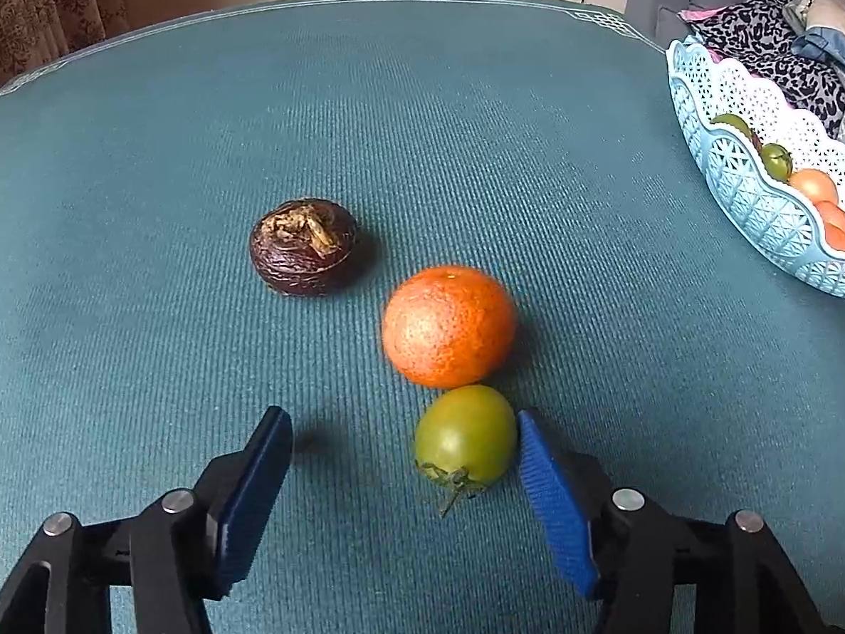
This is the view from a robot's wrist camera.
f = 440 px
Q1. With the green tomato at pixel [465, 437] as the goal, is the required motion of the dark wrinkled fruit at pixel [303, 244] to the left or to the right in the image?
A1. right

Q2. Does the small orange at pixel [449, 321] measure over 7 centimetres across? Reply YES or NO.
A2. NO

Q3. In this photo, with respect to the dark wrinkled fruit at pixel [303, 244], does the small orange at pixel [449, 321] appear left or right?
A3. right

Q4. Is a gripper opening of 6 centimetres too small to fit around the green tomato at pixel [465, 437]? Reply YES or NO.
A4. NO

